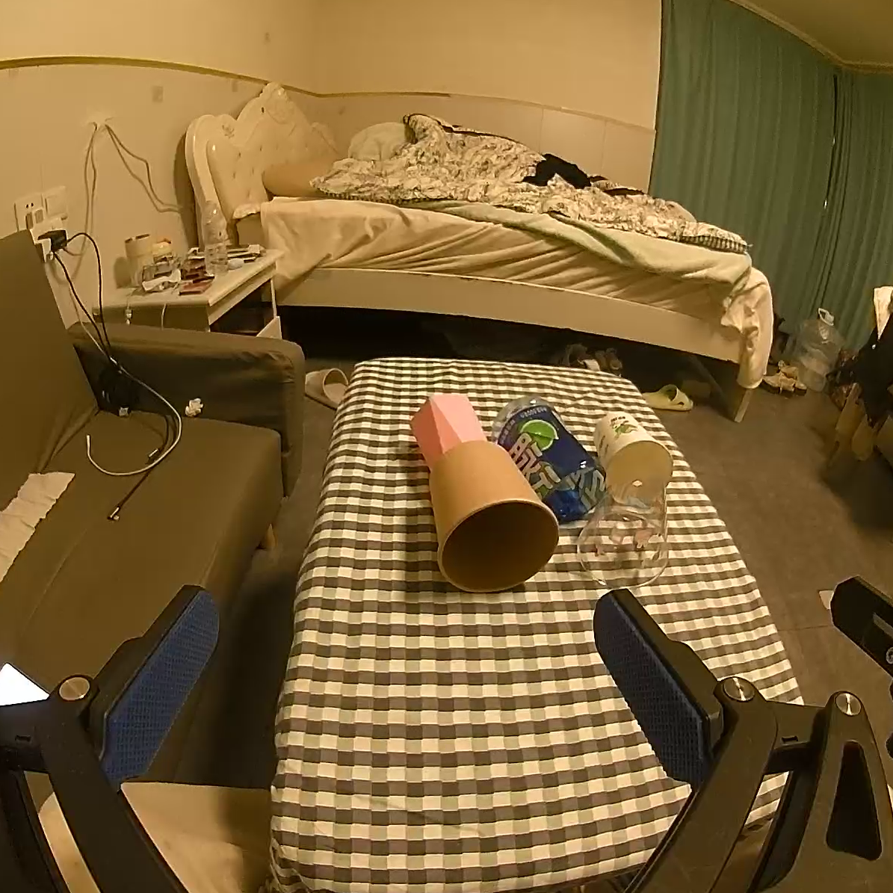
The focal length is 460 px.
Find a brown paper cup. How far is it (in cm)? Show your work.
Location: (498, 534)
Edges: (487, 442), (503, 589)
Size in pixels = √((503 - 487)² + (589 - 442)²) = 148 px
Physical size ≈ 11.3 cm
Depth = focal length × physical size / size in pixels = 460 × 11.3 / 148 = 35.1 cm
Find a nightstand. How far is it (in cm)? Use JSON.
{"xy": [216, 308], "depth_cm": 102.7}
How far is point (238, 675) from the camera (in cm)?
75.0
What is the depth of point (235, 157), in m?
1.313
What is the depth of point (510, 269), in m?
1.349
